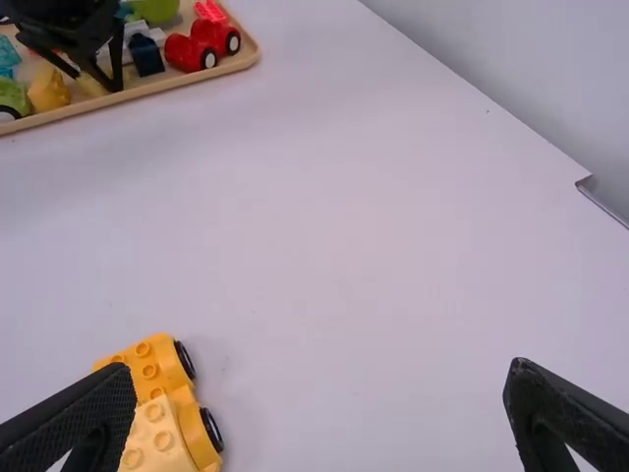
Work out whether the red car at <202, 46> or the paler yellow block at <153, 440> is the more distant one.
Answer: red car
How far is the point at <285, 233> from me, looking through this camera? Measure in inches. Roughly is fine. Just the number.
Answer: 13
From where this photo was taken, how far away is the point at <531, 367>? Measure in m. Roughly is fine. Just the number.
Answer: 0.08
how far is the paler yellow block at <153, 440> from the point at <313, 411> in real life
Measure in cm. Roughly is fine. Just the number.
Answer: 9
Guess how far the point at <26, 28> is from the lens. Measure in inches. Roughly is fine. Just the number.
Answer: 14
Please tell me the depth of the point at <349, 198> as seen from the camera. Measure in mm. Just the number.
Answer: 350
